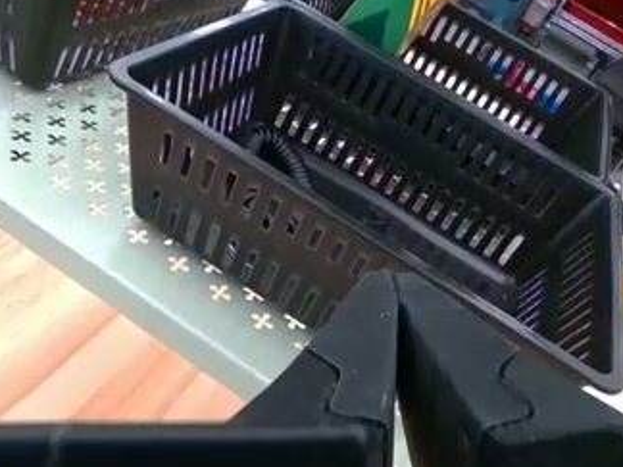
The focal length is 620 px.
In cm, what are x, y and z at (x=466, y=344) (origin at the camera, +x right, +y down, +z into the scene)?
(1.9, 1.4, 7.6)

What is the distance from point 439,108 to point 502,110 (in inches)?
4.42

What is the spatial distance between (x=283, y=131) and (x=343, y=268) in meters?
0.111

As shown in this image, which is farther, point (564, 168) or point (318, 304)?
point (564, 168)

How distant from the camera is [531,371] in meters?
0.068

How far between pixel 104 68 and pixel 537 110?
22.3 cm

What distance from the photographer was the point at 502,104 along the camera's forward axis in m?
0.339

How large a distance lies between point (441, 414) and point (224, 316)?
4.92 inches

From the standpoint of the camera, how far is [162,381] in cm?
34.2

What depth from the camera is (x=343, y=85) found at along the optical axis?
0.832 feet

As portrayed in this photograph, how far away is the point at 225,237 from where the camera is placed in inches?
7.38

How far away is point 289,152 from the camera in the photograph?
9.96 inches

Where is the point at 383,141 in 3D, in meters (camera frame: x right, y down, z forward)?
(0.030, -0.039, 0.258)

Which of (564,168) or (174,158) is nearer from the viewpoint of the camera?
(174,158)

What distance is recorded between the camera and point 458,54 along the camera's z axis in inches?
13.29

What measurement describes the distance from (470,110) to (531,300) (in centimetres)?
7.7

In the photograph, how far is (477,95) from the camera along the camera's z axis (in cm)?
34.1

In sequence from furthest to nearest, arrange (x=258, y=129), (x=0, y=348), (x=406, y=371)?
(x=0, y=348) > (x=258, y=129) > (x=406, y=371)

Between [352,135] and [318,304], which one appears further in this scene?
[352,135]

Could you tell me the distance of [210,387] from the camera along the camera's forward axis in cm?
35.0

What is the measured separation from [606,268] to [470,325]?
0.446 ft

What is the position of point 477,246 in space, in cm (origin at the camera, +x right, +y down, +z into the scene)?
(7.0, 0.5, 26.0)

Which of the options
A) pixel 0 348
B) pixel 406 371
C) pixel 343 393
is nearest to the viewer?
pixel 343 393
